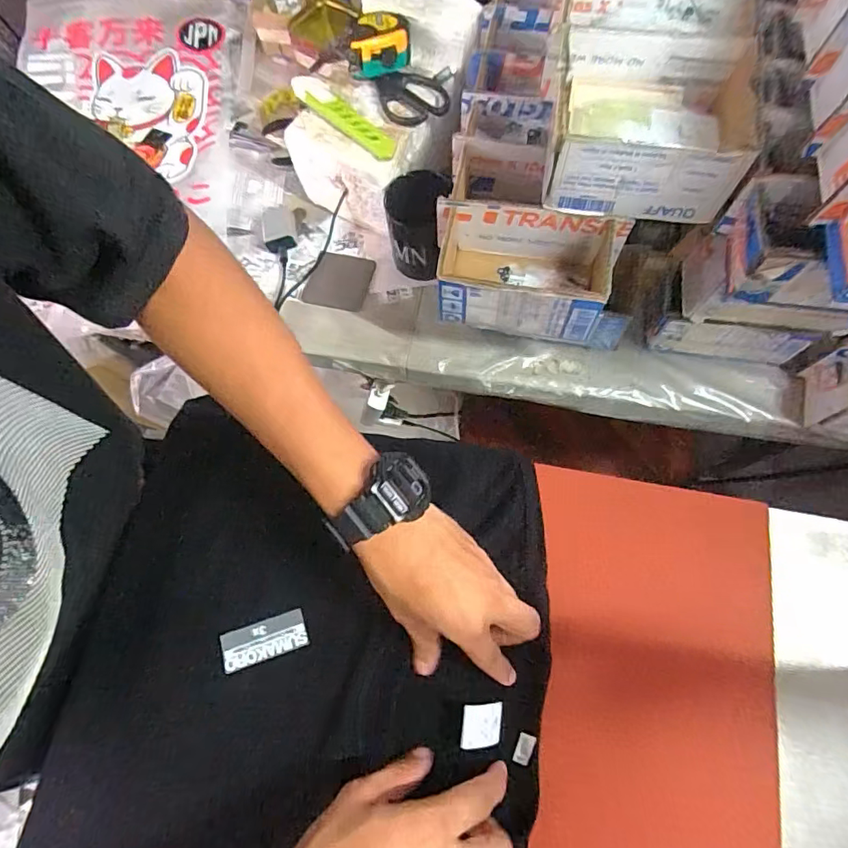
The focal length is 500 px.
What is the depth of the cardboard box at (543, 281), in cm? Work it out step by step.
Edge pixels: (438, 259), (611, 284)
Actual size across the line of sight: about 17.3 cm
Apparent size = sqrt((611 - 438)^2 + (284 - 259)^2) = 175 px
Distance from the camera = focal length * actual size / apparent size = 500 * 17.3 / 175 = 49.4 cm
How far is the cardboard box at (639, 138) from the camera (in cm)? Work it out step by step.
Edge pixels: (551, 138), (759, 138)
Actual size across the line of sight: about 18.3 cm
Apparent size = 759 - 551 = 208 px
Distance from the camera = focal length * actual size / apparent size = 500 * 18.3 / 208 = 44.0 cm
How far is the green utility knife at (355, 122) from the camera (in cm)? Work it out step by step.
Edge pixels: (306, 92), (393, 156)
Actual size across the line of sight: about 12.0 cm
Apparent size = sqrt((393 - 306)^2 + (156 - 92)^2) = 108 px
Distance from the camera = focal length * actual size / apparent size = 500 * 12.0 / 108 = 55.6 cm
